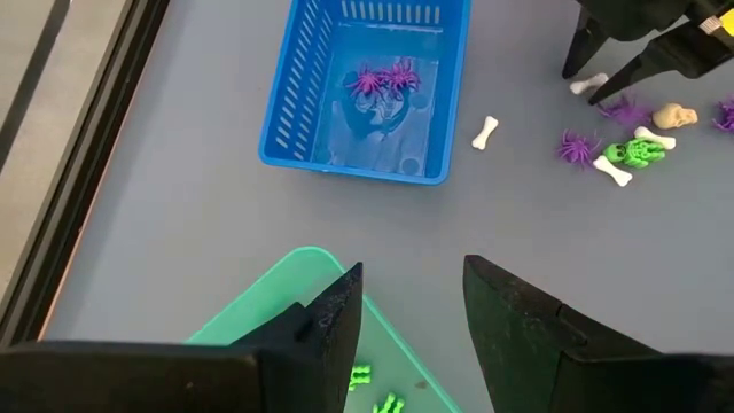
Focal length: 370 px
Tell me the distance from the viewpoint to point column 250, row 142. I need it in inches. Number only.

11

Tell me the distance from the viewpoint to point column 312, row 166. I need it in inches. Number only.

8

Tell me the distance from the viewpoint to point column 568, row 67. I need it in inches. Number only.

10

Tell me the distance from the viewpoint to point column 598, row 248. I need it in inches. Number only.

10

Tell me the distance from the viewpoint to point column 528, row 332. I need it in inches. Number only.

3

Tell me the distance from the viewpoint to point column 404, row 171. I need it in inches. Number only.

10

